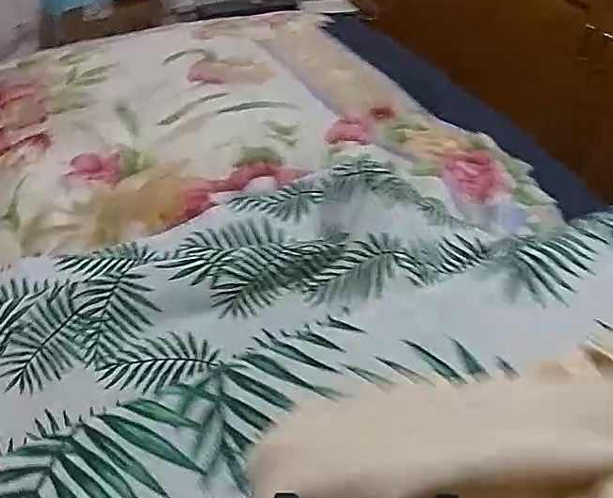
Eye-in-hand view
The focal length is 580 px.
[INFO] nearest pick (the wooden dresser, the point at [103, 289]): the point at [103, 289]
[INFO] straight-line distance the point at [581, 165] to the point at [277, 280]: 107.6 cm
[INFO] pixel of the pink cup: pink cup not visible
